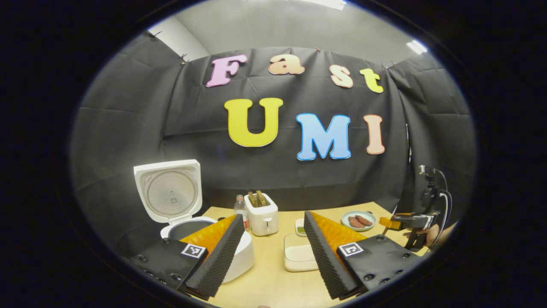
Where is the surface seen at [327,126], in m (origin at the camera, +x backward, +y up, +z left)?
(-0.830, 0.221, -0.361)

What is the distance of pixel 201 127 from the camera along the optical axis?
2.643 ft

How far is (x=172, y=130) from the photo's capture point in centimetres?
78.5

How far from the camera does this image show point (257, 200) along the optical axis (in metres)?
0.691

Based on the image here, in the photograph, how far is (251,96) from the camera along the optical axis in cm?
80.6

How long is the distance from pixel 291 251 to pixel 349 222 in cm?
39.6

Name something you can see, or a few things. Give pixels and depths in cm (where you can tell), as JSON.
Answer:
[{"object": "rice cooker", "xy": [187, 230], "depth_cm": 39.5}, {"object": "rice tray", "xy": [299, 259]}, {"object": "table", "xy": [273, 282]}]

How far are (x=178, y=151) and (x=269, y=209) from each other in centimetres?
75.7

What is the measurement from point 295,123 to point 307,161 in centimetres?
28.5

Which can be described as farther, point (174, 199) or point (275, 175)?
point (275, 175)

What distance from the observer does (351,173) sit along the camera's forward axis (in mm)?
843

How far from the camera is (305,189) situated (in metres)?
0.867

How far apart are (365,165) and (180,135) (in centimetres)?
134.8

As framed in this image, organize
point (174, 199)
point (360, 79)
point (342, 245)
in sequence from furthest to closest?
point (360, 79)
point (174, 199)
point (342, 245)

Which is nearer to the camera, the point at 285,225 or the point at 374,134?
the point at 285,225

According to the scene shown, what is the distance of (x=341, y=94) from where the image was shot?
2.596 feet

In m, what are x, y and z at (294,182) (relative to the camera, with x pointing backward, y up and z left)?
(-0.861, -0.195, -0.139)

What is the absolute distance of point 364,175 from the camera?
0.841m
